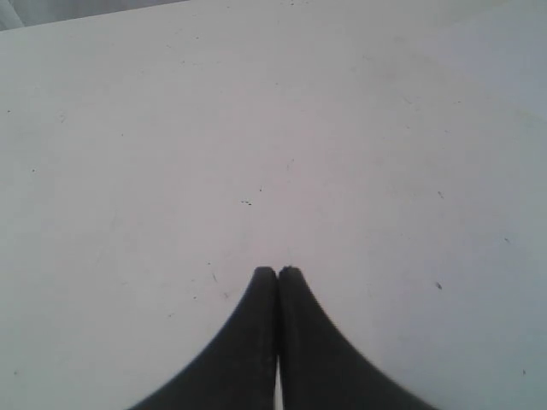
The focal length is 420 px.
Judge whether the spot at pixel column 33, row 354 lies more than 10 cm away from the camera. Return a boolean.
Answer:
True
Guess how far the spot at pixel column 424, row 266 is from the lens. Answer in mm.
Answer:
About 271 mm.
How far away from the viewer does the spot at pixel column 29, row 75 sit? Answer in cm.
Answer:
About 53 cm.
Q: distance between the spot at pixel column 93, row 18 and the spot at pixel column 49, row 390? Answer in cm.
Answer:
About 56 cm.
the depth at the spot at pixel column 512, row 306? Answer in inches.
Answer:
About 10 in.
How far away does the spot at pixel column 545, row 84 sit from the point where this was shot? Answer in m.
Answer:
About 0.37 m.
